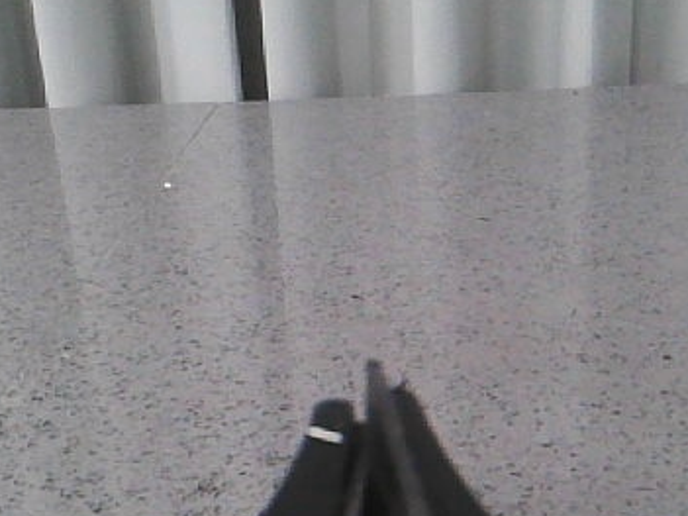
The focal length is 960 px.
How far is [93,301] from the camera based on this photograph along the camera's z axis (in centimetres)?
42.1

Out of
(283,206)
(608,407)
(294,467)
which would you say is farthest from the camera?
(283,206)

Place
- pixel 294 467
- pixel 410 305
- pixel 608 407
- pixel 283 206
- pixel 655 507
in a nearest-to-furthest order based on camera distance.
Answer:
pixel 294 467 → pixel 655 507 → pixel 608 407 → pixel 410 305 → pixel 283 206

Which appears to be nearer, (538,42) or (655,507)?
(655,507)

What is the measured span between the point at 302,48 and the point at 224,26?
0.205 feet

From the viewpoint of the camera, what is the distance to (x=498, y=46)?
0.73m

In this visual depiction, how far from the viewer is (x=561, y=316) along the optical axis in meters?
0.38

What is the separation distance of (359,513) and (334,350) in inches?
11.01

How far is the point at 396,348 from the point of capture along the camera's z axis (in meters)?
0.36

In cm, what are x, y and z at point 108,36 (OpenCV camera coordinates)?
(-18.7, -17.6, 76.1)

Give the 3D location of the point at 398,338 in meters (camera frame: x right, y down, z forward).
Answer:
(0.021, 0.031, 0.373)

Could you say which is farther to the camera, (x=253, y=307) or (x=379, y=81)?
(x=379, y=81)

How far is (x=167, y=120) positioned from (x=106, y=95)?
0.303ft

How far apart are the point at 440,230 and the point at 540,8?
31.2 cm

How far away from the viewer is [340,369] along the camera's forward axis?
1.159 feet

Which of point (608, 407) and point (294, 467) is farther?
point (608, 407)

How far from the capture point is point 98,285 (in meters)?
0.44

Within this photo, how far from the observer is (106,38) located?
2.492 feet

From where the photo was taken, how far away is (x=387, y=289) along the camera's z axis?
41.5 centimetres

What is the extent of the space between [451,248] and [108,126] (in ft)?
1.13

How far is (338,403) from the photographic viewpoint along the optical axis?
11.4cm

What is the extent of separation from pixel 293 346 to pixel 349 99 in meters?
0.41

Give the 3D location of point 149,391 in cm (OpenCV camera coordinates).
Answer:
(-6.9, 4.7, 34.6)
